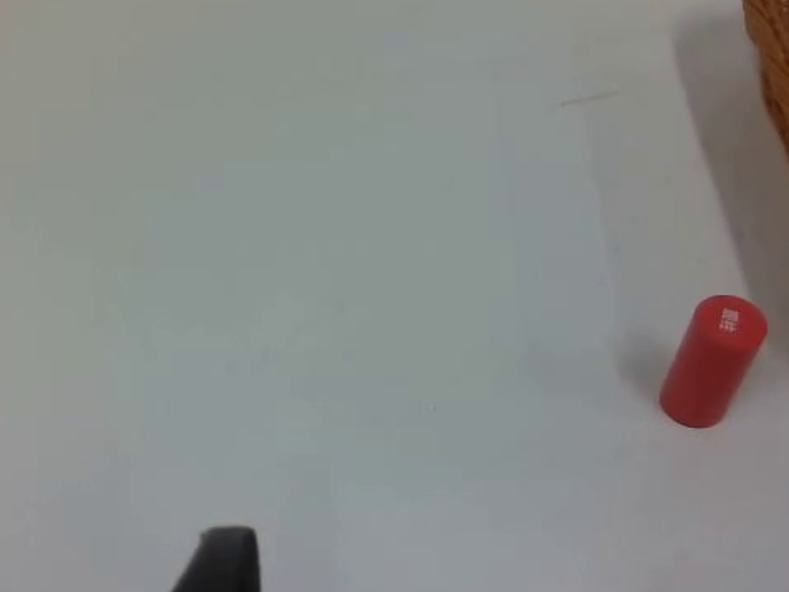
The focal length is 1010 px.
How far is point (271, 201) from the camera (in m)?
0.569
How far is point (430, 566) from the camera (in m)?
0.420
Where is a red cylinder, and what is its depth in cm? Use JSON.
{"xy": [725, 337], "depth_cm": 42.2}
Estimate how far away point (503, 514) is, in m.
0.436
